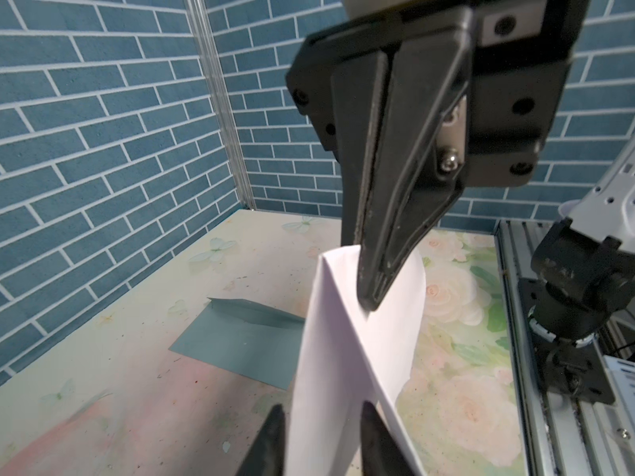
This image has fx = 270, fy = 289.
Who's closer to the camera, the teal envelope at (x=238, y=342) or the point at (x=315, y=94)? The point at (x=315, y=94).
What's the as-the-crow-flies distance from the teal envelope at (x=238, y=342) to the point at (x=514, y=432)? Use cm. Roughly 38.2 cm.
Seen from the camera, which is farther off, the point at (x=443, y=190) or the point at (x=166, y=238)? The point at (x=166, y=238).
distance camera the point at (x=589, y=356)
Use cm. Roughly 32.8 cm.
